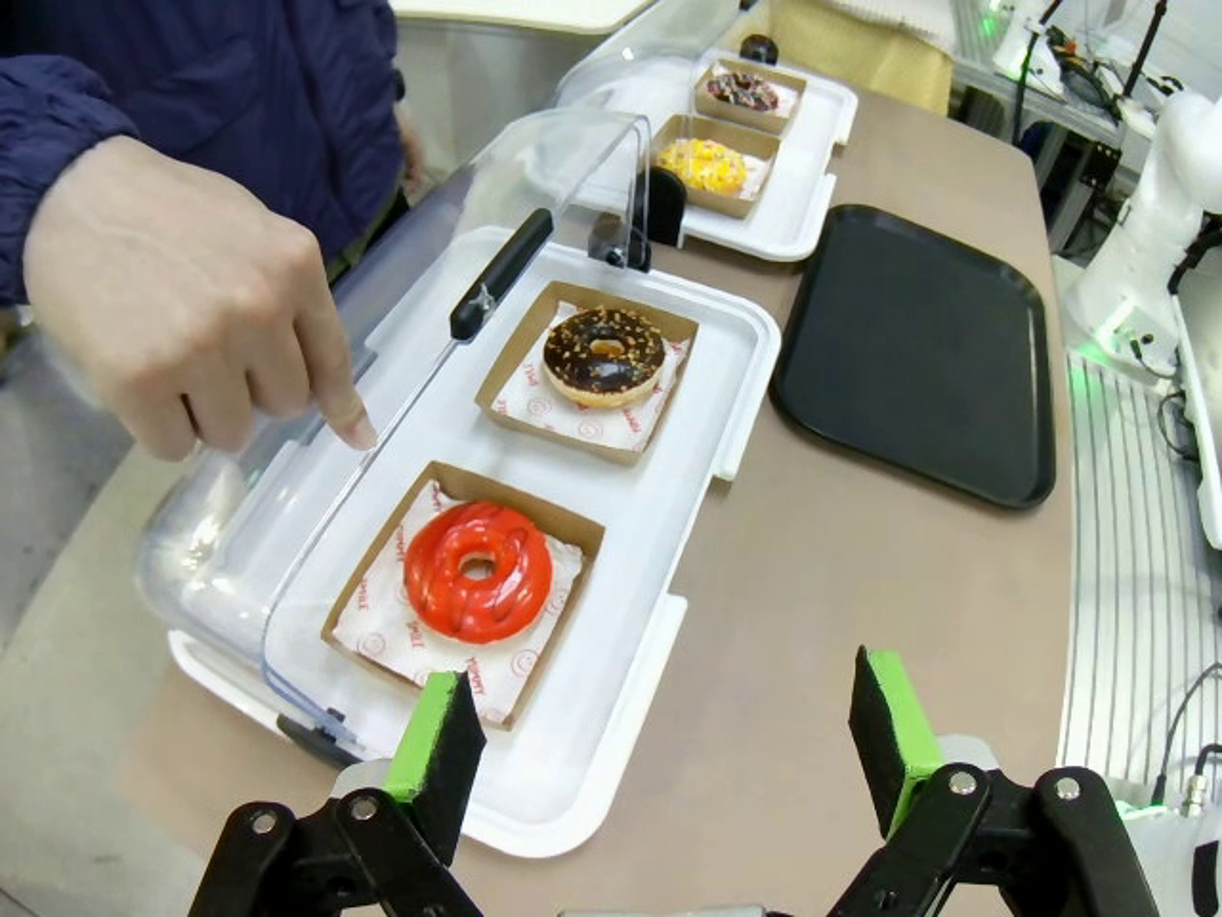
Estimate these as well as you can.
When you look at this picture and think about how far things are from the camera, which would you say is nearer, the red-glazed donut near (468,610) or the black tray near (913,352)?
The red-glazed donut.

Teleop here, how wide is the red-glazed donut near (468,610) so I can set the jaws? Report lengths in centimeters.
8.9cm.

